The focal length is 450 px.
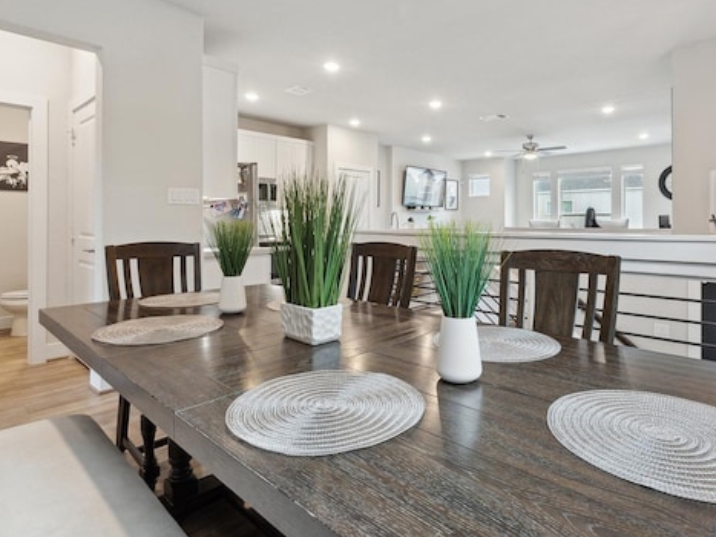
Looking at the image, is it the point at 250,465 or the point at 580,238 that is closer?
the point at 250,465

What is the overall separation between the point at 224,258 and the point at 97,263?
5.82 ft

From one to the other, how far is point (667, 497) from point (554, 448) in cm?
15

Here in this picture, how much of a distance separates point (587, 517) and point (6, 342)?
5071 mm

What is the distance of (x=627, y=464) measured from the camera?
0.58m

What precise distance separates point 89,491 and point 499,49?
3.92 metres

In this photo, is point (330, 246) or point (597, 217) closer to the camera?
point (330, 246)

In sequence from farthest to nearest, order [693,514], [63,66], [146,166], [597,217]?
[597,217], [63,66], [146,166], [693,514]

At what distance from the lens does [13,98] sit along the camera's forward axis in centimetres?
359

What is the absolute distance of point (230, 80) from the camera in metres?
3.79

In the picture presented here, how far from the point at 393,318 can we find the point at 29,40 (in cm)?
382

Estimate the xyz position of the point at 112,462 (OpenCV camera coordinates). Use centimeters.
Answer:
(-61, 49, 122)

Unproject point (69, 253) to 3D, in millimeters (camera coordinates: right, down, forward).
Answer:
(-2274, -124, 3865)

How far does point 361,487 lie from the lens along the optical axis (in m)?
0.57

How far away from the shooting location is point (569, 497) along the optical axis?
0.53 meters

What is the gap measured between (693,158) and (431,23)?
241 cm

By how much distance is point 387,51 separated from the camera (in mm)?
3802

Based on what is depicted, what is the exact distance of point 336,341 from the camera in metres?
1.29

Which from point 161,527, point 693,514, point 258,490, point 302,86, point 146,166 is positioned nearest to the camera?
point 693,514

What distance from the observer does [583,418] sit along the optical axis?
0.73 metres

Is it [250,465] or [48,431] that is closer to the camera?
[250,465]

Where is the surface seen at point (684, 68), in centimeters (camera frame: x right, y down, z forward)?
(272, -167, 341)

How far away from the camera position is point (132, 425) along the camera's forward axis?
2520 millimetres
